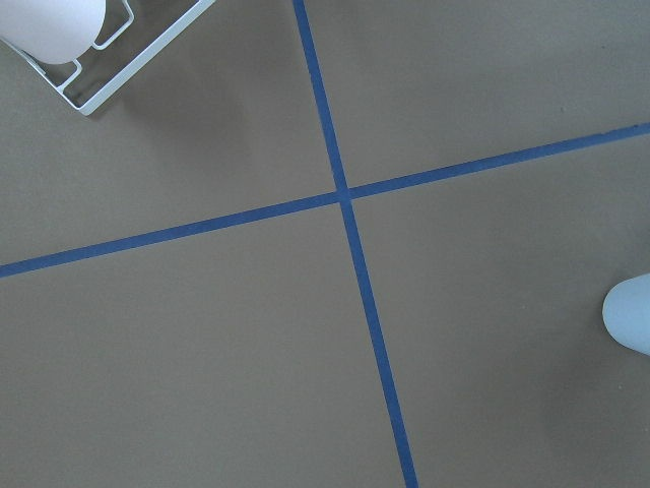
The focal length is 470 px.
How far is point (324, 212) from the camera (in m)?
0.408
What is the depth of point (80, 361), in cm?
39.5
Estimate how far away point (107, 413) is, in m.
0.390
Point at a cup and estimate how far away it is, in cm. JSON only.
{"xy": [630, 314], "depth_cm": 36.5}
